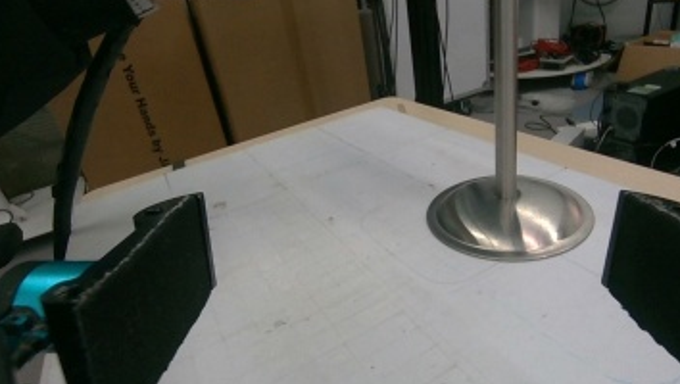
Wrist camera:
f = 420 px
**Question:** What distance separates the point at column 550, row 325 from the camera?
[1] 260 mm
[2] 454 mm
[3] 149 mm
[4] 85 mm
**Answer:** 1

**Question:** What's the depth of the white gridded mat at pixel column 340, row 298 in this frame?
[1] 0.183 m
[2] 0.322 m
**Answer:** 2

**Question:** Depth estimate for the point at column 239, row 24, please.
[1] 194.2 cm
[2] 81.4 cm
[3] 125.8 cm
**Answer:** 1

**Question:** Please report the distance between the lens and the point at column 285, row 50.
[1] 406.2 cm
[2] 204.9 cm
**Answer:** 2

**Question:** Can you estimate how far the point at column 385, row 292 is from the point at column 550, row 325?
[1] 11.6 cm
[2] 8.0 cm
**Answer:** 1

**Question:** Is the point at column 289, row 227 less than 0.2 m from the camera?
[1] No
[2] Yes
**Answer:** 1

